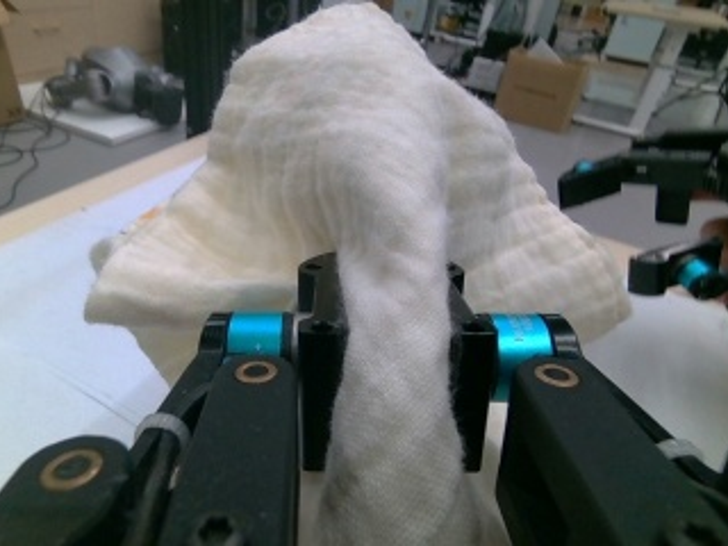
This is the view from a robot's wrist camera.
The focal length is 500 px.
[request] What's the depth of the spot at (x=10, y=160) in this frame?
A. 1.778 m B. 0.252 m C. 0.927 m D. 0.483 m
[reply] A. 1.778 m
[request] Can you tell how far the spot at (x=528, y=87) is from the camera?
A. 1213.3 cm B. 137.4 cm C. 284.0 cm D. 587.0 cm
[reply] C. 284.0 cm
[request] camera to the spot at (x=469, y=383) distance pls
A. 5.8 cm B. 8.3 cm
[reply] B. 8.3 cm
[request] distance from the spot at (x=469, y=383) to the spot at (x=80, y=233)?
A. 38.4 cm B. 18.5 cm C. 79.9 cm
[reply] A. 38.4 cm
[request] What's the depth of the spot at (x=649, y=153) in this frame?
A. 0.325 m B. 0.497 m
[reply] A. 0.325 m
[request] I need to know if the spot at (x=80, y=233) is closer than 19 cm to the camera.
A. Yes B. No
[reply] B. No
